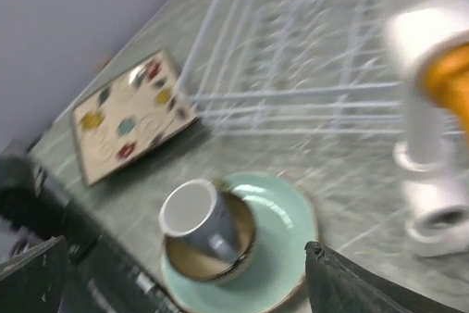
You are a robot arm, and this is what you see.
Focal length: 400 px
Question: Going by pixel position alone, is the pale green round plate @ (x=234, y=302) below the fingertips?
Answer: yes

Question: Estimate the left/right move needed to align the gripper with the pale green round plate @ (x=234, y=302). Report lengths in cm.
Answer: 4.6 to the right

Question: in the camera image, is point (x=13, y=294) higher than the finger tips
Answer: no

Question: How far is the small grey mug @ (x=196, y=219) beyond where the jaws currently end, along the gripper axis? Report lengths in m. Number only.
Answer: 0.176

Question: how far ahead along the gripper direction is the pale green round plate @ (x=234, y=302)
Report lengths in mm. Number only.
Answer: 125

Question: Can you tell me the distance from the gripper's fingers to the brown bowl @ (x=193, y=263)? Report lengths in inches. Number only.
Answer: 12.3

